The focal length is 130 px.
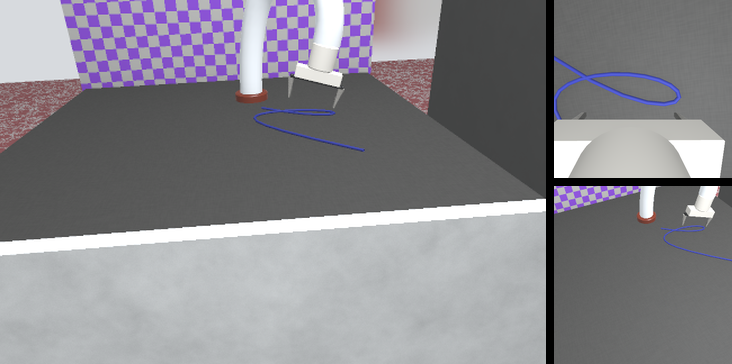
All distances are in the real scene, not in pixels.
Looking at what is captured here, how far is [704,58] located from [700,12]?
0.05 metres

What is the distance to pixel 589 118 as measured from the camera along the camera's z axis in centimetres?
20.6

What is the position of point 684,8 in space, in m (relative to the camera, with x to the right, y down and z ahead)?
(0.047, -0.091, 0.148)

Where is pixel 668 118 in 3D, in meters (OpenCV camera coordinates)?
(0.034, 0.040, 0.184)

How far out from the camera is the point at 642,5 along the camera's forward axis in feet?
0.50

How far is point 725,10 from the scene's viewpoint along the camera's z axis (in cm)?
14.2

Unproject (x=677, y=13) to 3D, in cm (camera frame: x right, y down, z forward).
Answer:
(4.0, -8.6, 15.0)

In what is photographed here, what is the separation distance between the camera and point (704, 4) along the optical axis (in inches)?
5.66

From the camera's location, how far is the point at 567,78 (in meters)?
0.20

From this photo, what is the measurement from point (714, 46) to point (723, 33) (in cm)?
1.6

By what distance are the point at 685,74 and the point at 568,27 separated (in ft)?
0.55

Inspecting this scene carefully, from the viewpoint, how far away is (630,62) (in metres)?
0.17

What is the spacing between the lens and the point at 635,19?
15.9cm

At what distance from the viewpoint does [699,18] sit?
0.486 ft

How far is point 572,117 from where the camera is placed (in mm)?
211
